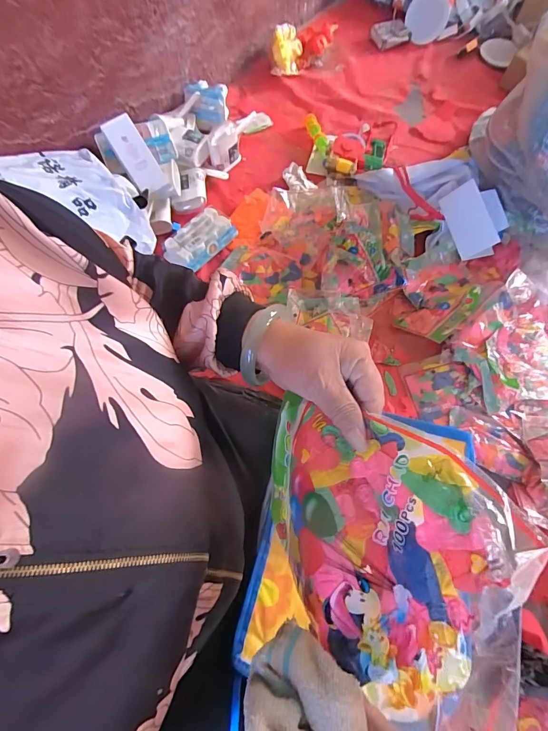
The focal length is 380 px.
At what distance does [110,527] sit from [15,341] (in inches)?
4.53

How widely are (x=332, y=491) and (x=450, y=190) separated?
1.026 m

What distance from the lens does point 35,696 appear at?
0.563 ft

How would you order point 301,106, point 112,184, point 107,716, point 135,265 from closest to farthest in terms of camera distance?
1. point 107,716
2. point 135,265
3. point 112,184
4. point 301,106

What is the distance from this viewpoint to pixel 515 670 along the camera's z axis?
17.5cm

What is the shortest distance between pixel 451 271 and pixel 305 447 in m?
0.859

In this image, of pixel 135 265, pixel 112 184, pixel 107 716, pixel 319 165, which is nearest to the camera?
pixel 107 716

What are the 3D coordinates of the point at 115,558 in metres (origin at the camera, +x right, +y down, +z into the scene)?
(-0.089, 0.109, 0.211)

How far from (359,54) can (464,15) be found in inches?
14.58

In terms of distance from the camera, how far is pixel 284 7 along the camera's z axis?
1.329 metres

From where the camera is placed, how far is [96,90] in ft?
3.169

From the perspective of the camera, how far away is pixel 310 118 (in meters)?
1.179

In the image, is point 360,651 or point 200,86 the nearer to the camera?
point 360,651

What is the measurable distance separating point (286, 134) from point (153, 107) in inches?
16.14

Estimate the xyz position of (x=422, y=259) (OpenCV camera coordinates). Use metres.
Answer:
(0.384, -0.273, 0.971)

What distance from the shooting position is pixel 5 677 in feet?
0.537

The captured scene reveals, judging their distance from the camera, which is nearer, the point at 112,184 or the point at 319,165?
the point at 112,184

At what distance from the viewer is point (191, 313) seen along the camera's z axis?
335 mm

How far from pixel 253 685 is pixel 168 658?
0.056m

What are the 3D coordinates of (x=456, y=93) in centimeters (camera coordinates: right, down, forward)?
(60.1, -89.7, 123.8)

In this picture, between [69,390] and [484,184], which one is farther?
[484,184]

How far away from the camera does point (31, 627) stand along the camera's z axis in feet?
0.576

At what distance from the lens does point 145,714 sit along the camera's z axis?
22.0cm
